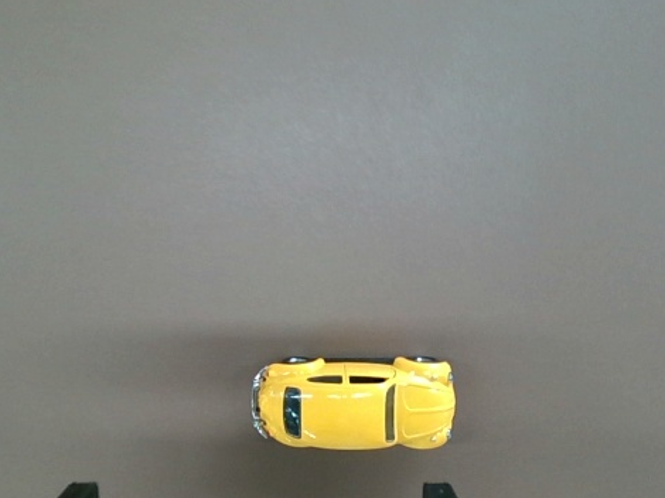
Q1. Is the yellow beetle car small enough across to fit a 3 cm opening?
A1. no

Q2. depth of the yellow beetle car
A2. roughly 28.0 cm

Q3. How long is the yellow beetle car?
A3. roughly 10.9 cm

